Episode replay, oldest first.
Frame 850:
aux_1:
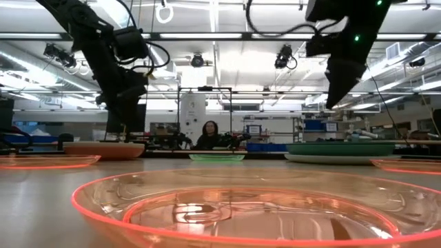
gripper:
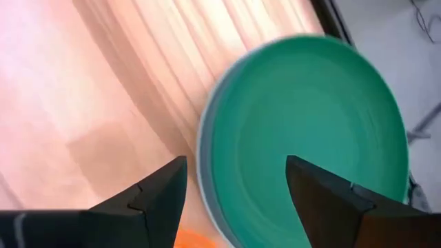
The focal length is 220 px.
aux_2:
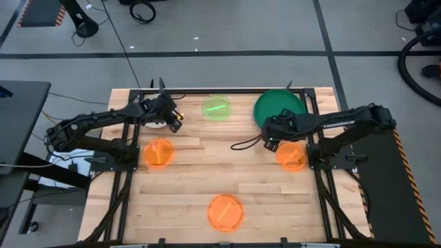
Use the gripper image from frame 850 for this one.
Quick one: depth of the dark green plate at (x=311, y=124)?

roughly 252 mm

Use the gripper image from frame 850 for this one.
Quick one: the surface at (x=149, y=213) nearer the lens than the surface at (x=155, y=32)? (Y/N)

Y

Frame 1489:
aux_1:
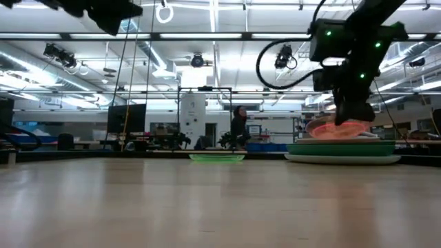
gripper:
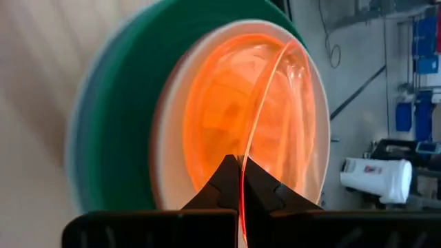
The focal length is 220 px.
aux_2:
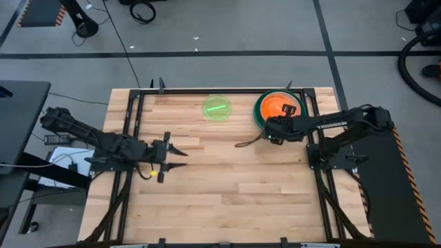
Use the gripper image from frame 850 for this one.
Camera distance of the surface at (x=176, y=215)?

roughly 88 mm

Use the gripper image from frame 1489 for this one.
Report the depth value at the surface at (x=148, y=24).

roughly 128 mm

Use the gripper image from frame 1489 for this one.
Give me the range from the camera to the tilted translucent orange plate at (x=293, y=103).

roughly 195 mm

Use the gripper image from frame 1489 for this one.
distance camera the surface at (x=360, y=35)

roughly 3244 mm

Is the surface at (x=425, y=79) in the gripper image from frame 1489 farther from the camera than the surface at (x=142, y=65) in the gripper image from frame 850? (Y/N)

Y

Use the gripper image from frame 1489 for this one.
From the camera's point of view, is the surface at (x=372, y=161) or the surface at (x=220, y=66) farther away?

the surface at (x=372, y=161)

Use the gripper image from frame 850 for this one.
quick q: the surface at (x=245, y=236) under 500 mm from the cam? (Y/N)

Y

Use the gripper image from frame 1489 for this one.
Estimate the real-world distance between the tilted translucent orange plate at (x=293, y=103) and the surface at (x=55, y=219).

roughly 191 mm

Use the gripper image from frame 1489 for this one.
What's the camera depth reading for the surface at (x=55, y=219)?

roughly 135 mm

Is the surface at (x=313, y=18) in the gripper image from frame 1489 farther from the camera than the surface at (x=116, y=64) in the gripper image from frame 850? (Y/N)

Y

